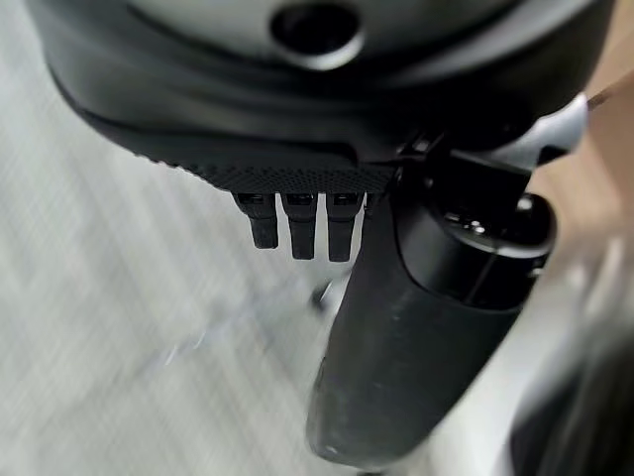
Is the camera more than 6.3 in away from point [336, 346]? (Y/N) N.
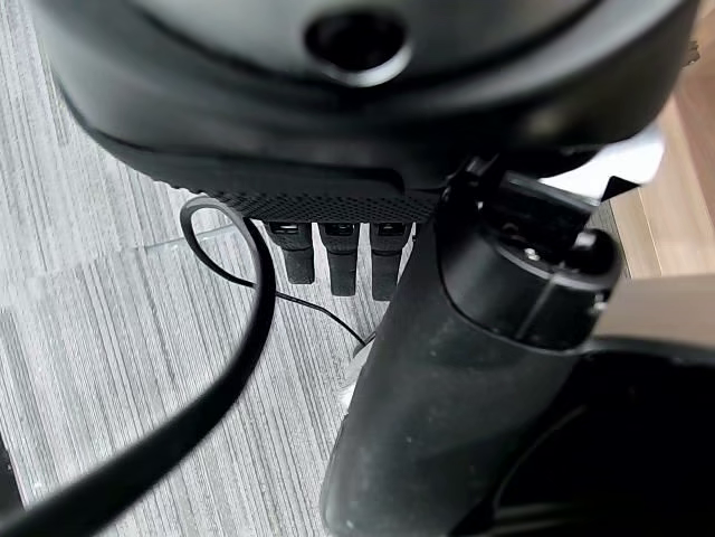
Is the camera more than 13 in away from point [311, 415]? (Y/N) Y.
